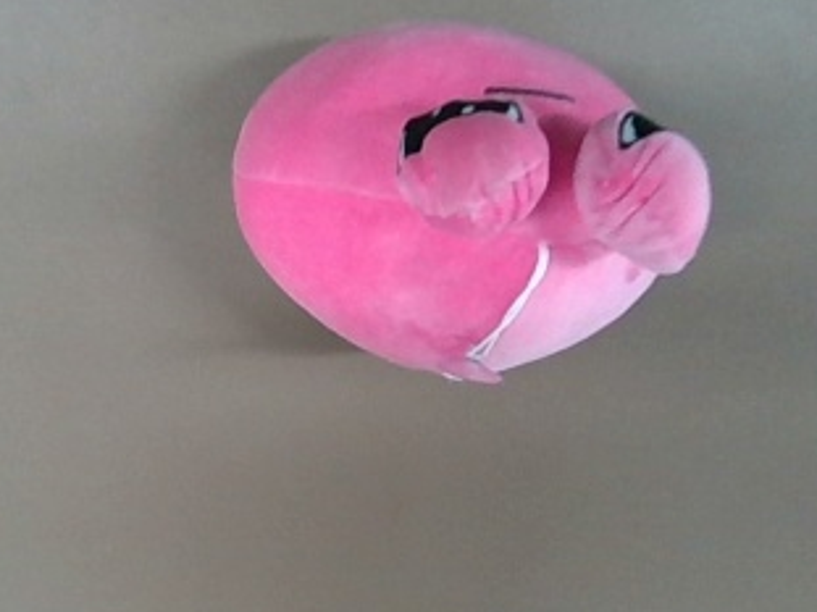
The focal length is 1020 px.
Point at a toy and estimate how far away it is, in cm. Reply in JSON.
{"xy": [463, 224], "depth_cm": 33.8}
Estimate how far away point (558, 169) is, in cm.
37.2
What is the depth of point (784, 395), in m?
0.56
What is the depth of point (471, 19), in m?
0.49
